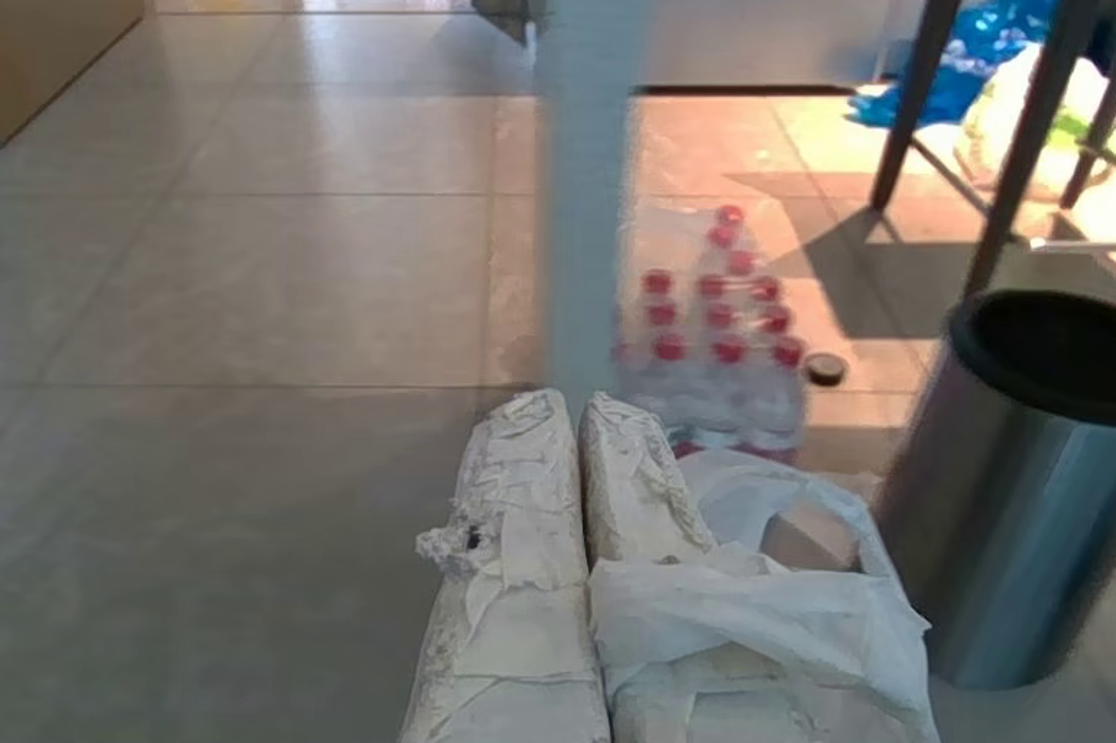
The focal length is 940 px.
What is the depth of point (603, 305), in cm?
50.2
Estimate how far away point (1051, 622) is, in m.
0.842
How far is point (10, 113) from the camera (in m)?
1.945
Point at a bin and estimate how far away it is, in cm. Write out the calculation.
Location: (1057, 363)
Endpoints: (931, 620), (1110, 305)
Size in the image = √((1110 − 931)² + (620 − 305)²) = 362 px
Physical size ≈ 32.3 cm
Distance from the camera = focal length × physical size ÷ size in the image = 940 × 32.3 ÷ 362 = 83.9 cm
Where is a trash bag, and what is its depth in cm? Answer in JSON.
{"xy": [999, 23], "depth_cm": 196.1}
